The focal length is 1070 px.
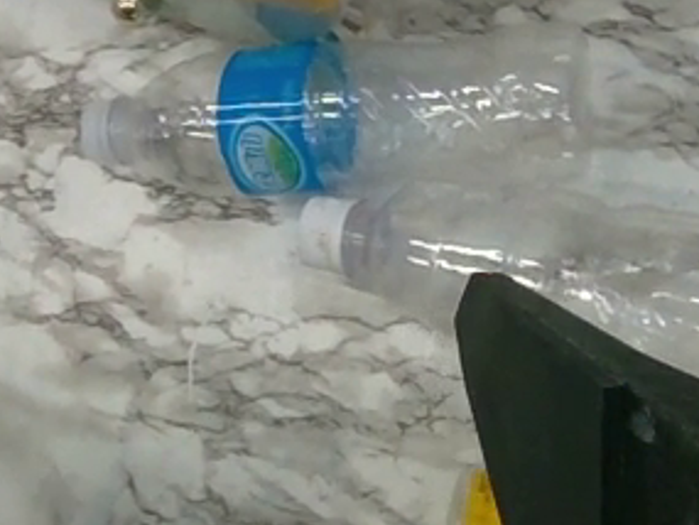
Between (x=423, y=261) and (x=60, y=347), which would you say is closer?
(x=423, y=261)

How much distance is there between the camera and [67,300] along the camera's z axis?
0.52 metres

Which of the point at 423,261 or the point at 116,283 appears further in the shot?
the point at 116,283

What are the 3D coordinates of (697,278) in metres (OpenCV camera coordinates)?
(0.130, 0.005, 0.430)

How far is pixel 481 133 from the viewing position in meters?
0.46

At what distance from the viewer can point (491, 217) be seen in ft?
1.50

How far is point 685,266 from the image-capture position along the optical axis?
43.2 centimetres

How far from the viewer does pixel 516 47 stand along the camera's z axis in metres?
0.47

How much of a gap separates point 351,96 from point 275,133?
0.135 ft

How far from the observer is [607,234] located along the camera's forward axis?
0.44m

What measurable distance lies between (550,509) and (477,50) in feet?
1.22

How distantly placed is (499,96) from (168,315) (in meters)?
0.18

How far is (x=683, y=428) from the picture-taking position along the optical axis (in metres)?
0.10

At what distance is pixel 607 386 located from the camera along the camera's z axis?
10.6 cm

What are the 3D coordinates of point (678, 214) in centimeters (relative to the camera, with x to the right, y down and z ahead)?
(12.6, -2.0, 43.6)

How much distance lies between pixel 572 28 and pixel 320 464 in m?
0.21

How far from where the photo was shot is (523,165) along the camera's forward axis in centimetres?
45.8

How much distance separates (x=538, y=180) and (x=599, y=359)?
348 mm

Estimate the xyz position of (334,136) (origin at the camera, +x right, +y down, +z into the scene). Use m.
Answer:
(-0.007, -0.052, 0.438)

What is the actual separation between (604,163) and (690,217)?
0.04 meters
